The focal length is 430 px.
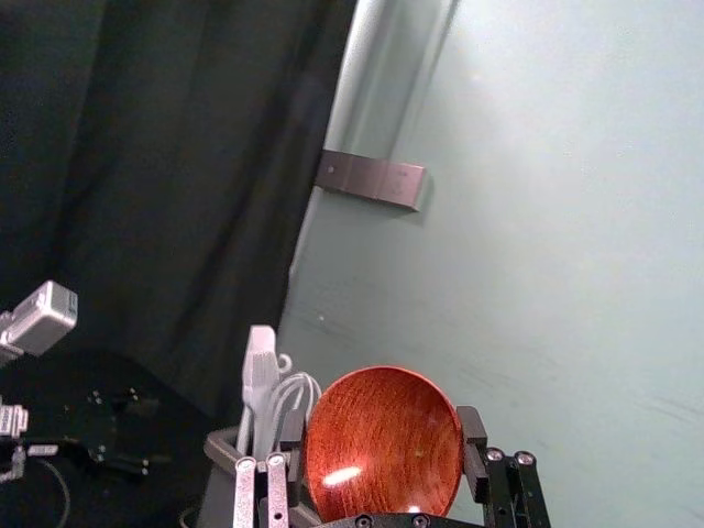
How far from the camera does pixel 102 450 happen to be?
39.9 centimetres

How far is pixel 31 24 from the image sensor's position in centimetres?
62.4

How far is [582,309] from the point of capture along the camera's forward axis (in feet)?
2.428

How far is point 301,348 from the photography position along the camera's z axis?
101.7 cm

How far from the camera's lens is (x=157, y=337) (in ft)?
3.029

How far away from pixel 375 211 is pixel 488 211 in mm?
245

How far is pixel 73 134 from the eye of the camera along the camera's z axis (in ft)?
2.276

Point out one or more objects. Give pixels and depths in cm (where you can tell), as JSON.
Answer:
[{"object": "dark curtain", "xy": [166, 165], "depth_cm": 83.4}, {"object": "bowl", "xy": [385, 441]}]

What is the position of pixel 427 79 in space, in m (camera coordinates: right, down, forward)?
(0.165, -0.402, 0.936)

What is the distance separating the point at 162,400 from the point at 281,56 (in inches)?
28.76

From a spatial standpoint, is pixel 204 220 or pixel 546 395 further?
pixel 204 220

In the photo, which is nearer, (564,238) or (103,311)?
(564,238)

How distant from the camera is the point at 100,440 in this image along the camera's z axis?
15.92 inches

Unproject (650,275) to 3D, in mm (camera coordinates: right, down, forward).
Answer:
(486, 17, 697)

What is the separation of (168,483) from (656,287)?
0.776m

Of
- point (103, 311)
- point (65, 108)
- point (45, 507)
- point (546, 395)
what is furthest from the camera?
point (103, 311)

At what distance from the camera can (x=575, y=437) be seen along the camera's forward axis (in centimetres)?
72.5

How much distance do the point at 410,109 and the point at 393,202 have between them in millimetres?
217
